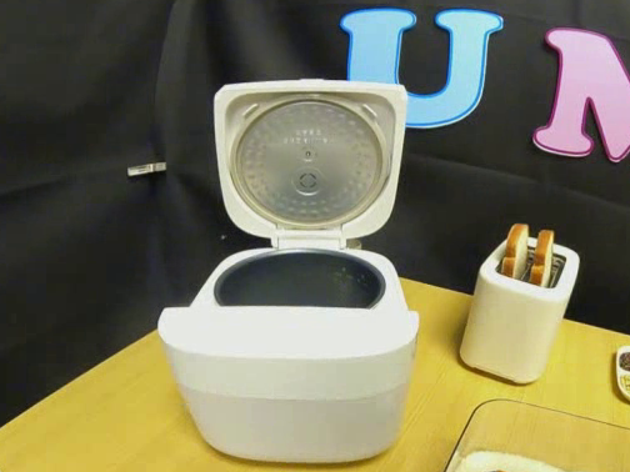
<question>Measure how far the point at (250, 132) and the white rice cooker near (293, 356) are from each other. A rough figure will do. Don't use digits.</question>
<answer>thirty-four centimetres</answer>
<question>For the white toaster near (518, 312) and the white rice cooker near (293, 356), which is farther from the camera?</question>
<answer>the white toaster</answer>
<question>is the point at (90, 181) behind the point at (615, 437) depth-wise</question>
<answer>yes</answer>
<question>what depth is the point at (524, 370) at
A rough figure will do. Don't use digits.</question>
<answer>forty-five centimetres</answer>
